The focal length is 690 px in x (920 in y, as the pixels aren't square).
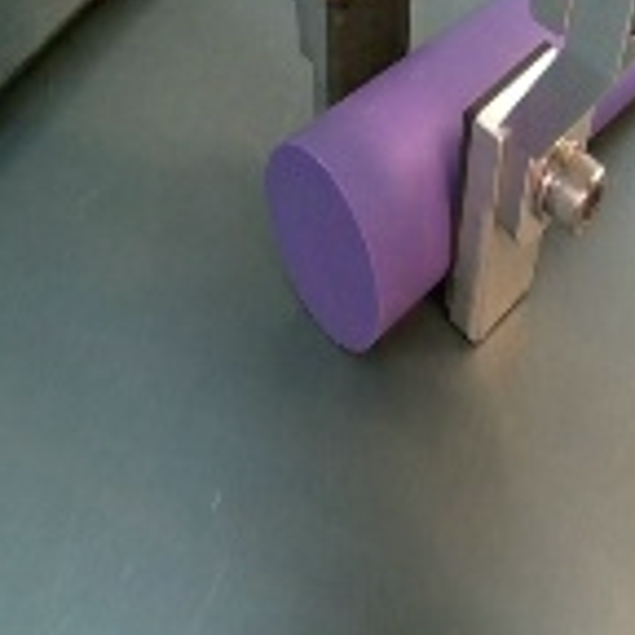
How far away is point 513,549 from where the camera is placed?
0.116 metres

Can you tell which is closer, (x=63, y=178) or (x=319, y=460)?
(x=319, y=460)

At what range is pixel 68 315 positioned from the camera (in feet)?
0.470

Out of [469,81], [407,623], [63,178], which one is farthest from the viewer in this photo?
[63,178]

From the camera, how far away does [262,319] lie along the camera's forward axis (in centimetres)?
14.2

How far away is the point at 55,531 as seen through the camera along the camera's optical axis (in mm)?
119

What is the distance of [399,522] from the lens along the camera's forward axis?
0.119 m

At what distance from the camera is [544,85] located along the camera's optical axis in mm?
109

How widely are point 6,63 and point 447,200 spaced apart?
0.107 m

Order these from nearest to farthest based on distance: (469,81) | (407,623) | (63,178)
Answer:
(407,623) < (469,81) < (63,178)

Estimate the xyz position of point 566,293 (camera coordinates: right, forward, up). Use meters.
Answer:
(0.054, 0.145, 0.004)

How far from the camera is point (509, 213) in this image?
4.77 inches

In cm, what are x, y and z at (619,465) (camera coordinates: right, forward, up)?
(5.7, 12.4, -2.1)

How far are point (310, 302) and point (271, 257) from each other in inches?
0.64

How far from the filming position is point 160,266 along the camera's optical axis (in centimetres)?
15.0

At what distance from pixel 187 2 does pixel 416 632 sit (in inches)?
5.83

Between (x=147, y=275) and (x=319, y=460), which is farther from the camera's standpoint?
(x=147, y=275)

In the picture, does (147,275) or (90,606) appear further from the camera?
(147,275)

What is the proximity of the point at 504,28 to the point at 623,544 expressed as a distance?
85 millimetres

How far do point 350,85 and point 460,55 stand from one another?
0.025 meters

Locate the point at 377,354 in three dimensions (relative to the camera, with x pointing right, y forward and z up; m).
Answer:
(0.012, 0.138, -0.006)

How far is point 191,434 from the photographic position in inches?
5.07

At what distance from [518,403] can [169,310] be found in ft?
0.233
